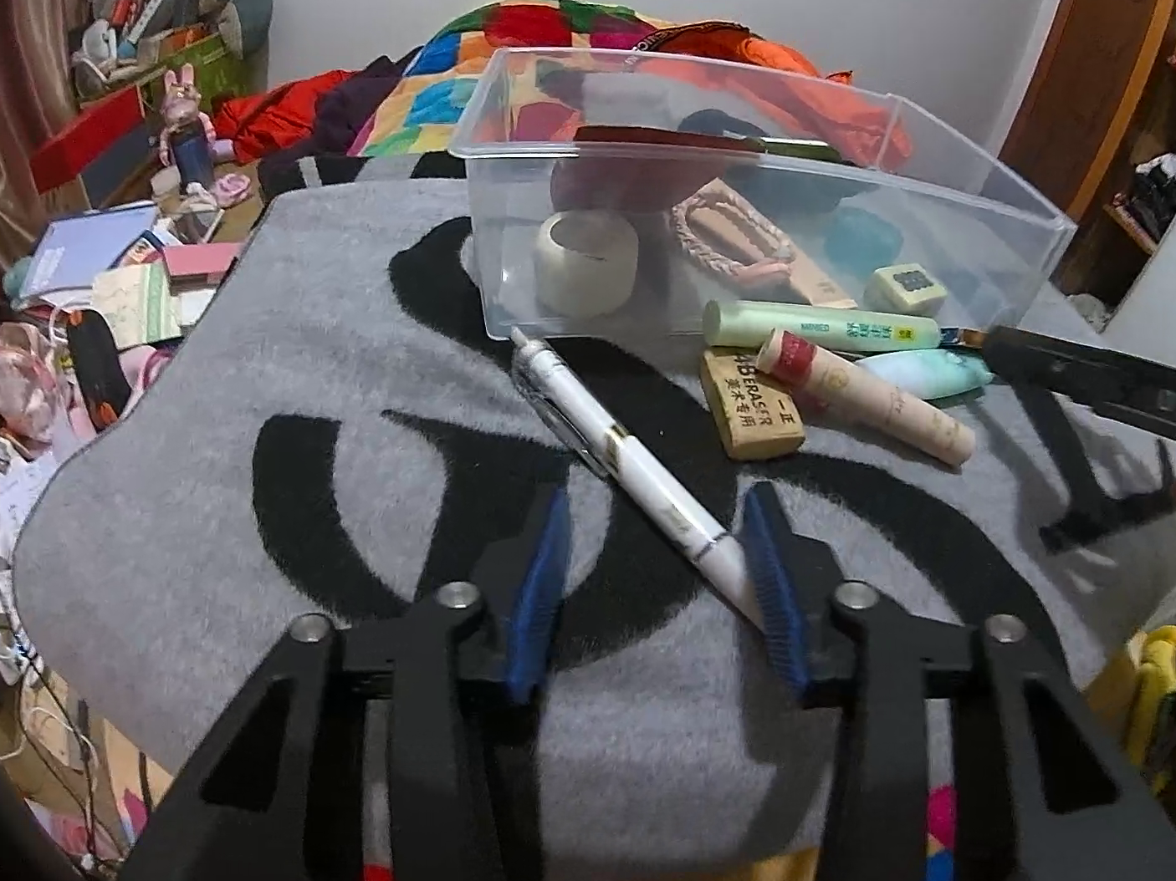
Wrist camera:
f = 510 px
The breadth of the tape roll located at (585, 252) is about 32 mm.
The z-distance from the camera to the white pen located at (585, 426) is 140 mm.
